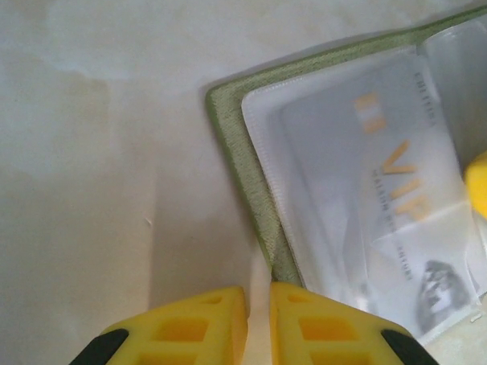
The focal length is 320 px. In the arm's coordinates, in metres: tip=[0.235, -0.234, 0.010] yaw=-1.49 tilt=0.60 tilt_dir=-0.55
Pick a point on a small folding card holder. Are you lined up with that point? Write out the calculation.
Small folding card holder: at (240, 179)
Going straight down, the gripper lands at: (254, 297)
Offset right in the picture ≈ -0.005 m
Offset up in the picture ≈ 0.035 m
Picture right, in the arm's axes = (cos(yaw), sin(yaw)) = (cos(-1.49), sin(-1.49)) = (0.081, -0.997)
Picture up, in the arm's axes = (-sin(yaw), cos(yaw)) = (0.997, 0.081)
Move = offset right · picture right + offset up · picture up = -0.005 · (0.081, -0.997) + 0.035 · (0.997, 0.081) = (0.034, 0.008) m
Goal = tip + move = (0.235, -0.234) + (0.034, 0.008) = (0.269, -0.226) m
Distance to move = √(0.034² + 0.008²) = 0.035 m
Lined up (within 0.02 m)? 0.035 ≥ 0.02, so no
